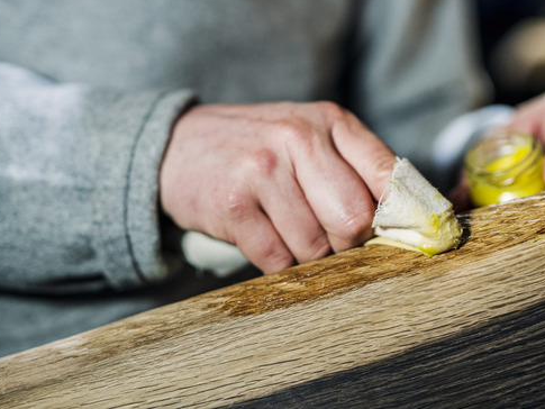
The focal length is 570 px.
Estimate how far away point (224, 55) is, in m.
0.437
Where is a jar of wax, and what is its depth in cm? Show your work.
Pixel: (505, 166)
Edges: (469, 185), (541, 146)
Size in the image = √((541 - 469)² + (185 - 146)²) = 82 px
Real size ≈ 4.6 cm
Distance = focal length × real size / size in the image = 570 × 4.6 / 82 = 32.0 cm
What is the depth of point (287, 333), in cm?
22.4
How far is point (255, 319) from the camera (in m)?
0.228
